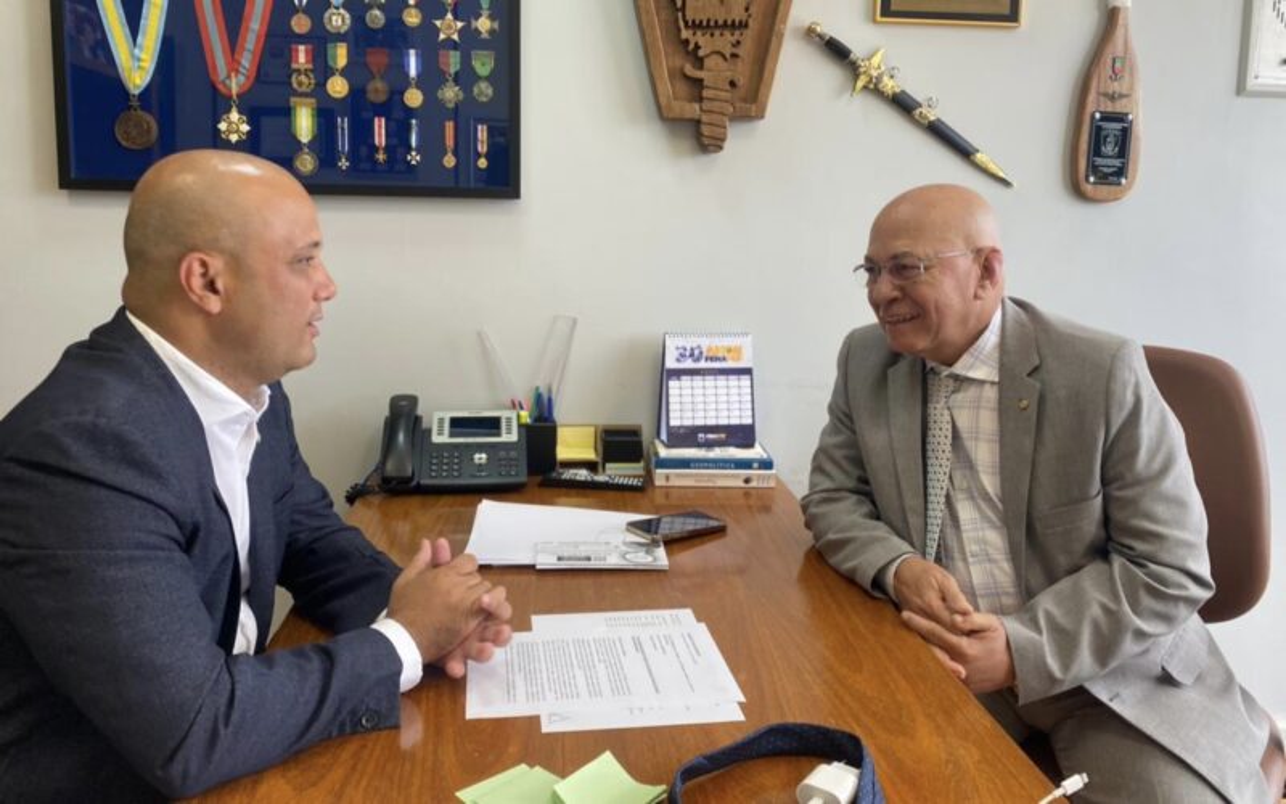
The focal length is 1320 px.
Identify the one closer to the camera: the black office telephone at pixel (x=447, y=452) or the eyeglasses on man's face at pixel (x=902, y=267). That would be the eyeglasses on man's face.
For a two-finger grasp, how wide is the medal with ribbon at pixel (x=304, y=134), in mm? It's about 36mm across.
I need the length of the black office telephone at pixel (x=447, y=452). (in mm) close to 265mm
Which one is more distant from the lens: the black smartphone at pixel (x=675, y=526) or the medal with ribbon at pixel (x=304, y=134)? The medal with ribbon is more distant.
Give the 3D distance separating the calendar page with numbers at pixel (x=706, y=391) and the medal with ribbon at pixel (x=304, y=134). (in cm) About 71.9cm apart.
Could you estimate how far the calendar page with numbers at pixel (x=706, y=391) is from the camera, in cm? I'd say 203.5cm.
